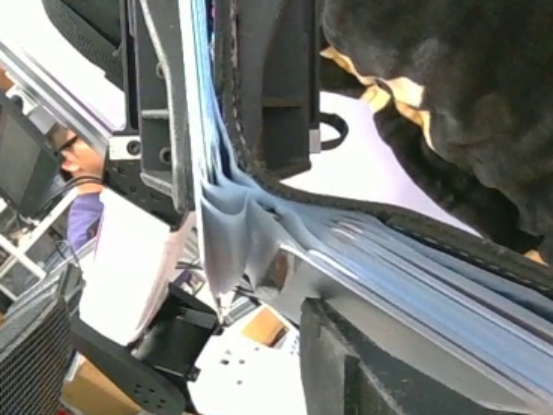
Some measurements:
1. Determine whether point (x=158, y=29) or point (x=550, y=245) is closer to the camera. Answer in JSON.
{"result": "point (x=158, y=29)"}
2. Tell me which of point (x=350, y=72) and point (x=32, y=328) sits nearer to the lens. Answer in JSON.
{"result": "point (x=32, y=328)"}
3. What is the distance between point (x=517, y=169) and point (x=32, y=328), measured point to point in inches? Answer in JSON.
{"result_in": 17.0}
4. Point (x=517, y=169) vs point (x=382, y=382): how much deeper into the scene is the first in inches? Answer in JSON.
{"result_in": 15.4}
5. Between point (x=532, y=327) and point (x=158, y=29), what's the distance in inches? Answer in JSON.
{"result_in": 5.2}
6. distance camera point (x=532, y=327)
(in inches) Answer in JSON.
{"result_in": 4.6}
